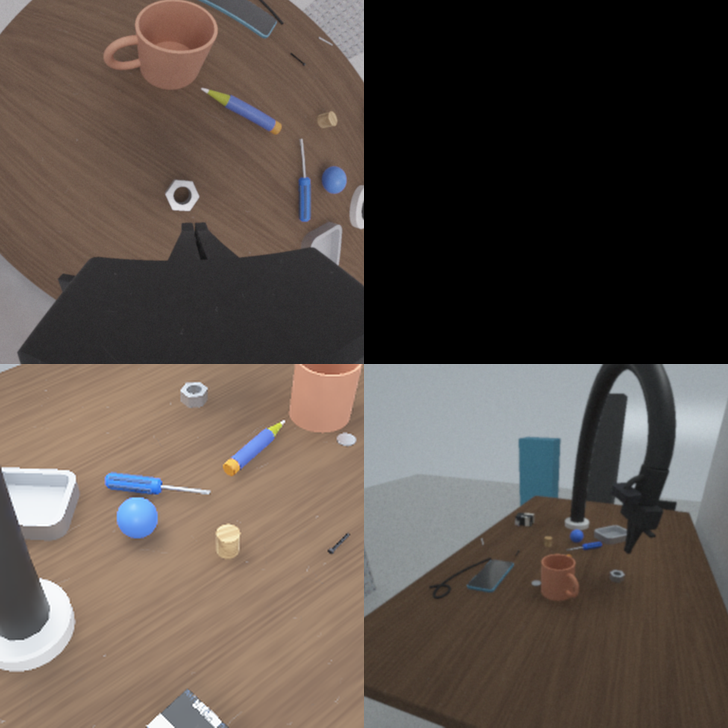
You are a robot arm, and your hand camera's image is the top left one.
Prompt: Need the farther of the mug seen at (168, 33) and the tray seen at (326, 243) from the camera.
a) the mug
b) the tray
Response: b

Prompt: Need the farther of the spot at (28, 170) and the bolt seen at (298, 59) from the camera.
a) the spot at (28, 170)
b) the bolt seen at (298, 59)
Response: b

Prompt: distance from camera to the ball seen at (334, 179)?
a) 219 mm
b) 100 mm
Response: a

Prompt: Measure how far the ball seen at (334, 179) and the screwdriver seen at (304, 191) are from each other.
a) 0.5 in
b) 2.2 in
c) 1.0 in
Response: b

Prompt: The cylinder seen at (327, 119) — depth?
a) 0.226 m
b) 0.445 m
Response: a

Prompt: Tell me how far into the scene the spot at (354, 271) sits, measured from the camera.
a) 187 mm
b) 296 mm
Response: b

